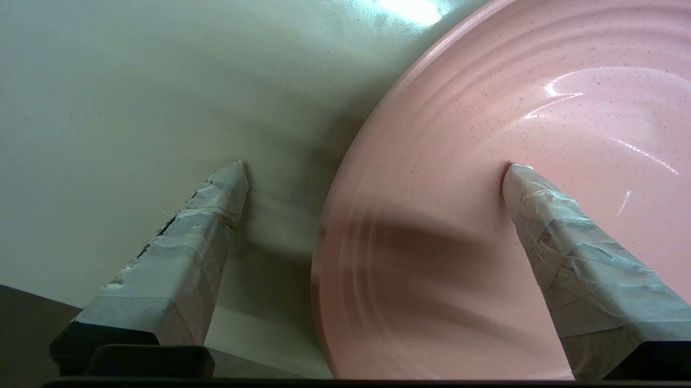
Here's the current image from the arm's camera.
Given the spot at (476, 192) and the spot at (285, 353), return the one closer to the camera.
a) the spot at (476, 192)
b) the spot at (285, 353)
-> a
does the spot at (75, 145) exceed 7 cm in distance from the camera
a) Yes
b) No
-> a
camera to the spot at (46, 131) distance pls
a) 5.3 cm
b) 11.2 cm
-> b
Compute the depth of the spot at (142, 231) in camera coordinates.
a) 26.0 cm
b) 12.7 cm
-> b
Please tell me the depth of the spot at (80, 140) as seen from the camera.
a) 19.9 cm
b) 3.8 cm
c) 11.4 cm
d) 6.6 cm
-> c
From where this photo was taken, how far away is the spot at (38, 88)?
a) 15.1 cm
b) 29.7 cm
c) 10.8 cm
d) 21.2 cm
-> c
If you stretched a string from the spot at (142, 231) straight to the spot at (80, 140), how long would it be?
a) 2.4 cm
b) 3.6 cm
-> b
